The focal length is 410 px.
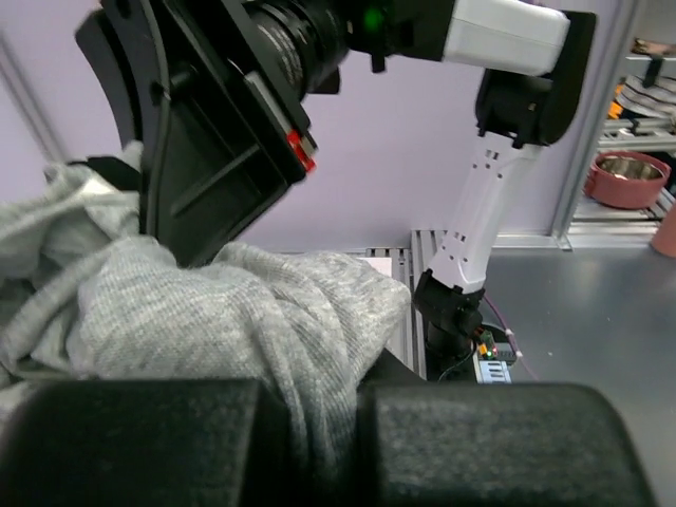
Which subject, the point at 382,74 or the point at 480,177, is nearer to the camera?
the point at 480,177

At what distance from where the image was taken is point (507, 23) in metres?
0.329

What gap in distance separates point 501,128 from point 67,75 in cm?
75.9

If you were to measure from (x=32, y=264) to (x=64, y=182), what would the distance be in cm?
3.1

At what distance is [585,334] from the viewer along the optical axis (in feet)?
2.093

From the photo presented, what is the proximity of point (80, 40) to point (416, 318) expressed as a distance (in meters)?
0.609

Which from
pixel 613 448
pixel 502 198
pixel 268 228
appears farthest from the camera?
pixel 268 228

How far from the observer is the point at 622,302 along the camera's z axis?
2.238 feet

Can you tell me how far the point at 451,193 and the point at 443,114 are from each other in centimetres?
16.6

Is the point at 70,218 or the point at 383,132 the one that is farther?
the point at 383,132

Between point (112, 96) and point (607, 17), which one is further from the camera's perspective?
point (607, 17)

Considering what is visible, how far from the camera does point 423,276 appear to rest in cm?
55.8

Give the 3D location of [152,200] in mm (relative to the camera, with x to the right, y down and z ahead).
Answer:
(-70, -22, 154)

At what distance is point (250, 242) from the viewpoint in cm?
94.0

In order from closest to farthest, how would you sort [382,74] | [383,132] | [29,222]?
[29,222] → [382,74] → [383,132]

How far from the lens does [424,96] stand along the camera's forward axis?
2.346ft

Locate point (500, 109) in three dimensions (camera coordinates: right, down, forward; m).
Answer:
(0.173, -0.160, 0.442)

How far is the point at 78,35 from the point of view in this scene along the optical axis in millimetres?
170

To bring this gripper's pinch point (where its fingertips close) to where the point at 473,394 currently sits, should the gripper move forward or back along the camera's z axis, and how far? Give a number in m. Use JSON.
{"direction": "back", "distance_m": 0.114}

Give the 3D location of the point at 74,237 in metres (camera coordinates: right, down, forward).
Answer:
(-0.090, -0.007, 0.138)

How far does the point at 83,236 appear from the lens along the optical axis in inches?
5.47

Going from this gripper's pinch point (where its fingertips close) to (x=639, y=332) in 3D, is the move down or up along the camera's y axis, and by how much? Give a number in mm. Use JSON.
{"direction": "down", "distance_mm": 97}

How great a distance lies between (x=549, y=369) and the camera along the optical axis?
0.595 m

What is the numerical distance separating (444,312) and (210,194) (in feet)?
1.370

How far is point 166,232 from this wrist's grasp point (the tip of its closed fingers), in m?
0.072

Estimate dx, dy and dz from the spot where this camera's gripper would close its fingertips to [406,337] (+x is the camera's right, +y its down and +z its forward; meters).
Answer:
(0.109, 0.110, 0.517)

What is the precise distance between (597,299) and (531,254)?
0.477 feet
